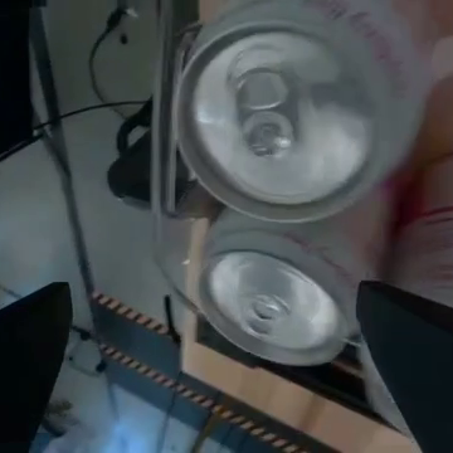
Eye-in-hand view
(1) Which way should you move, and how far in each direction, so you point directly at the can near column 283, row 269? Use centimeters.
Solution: Slide 2.4 cm right and 0.1 cm up.
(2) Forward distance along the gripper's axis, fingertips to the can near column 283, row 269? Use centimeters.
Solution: I'd say 1.8 cm.
